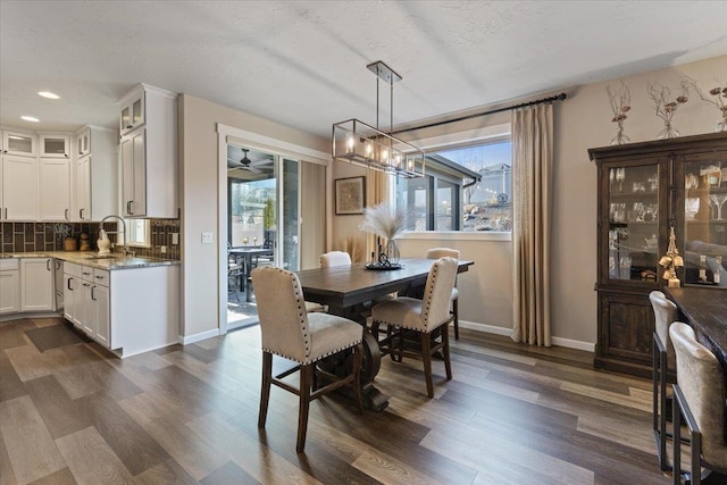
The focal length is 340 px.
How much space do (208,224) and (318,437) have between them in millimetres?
2715

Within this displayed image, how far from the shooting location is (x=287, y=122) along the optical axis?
4.50 metres

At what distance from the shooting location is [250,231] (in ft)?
15.5

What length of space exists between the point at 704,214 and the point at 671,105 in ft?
3.04

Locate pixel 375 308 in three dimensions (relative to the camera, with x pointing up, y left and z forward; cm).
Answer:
(-55, -10, 284)

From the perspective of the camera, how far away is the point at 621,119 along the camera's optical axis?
303 centimetres

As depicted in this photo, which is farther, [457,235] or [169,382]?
[457,235]

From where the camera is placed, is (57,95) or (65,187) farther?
(65,187)

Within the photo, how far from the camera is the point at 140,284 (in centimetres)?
343

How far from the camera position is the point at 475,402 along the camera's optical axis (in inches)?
95.4

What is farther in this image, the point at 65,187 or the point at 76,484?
the point at 65,187

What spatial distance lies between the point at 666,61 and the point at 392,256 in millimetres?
2903

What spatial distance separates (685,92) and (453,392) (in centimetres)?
326

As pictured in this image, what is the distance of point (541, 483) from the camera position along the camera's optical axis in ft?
5.43

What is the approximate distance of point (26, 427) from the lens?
6.93 ft

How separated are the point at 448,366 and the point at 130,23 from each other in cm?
348

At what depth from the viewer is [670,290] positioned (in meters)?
2.20

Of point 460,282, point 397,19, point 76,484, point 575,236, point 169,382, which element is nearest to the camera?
point 76,484

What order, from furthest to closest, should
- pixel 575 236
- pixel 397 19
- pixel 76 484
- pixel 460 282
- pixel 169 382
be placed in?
pixel 460 282 → pixel 575 236 → pixel 169 382 → pixel 397 19 → pixel 76 484

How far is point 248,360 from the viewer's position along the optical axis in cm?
320

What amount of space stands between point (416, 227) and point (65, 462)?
3.96 meters

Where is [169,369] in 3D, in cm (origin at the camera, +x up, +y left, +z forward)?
(-112, 171, 299)

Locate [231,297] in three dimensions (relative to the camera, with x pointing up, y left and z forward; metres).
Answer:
(-0.84, 2.03, 5.21)
